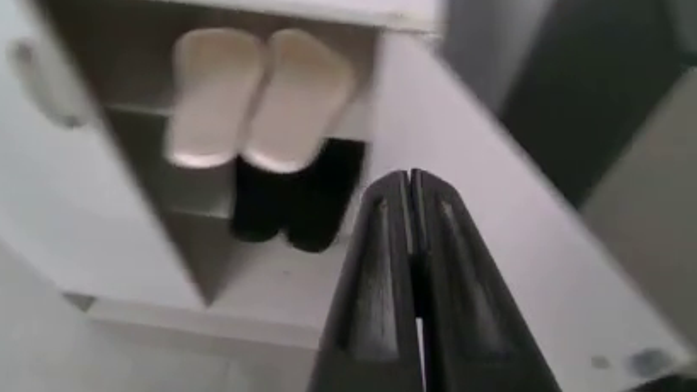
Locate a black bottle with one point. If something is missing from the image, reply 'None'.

None

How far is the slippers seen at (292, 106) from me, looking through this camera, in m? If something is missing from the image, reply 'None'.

0.624 metres

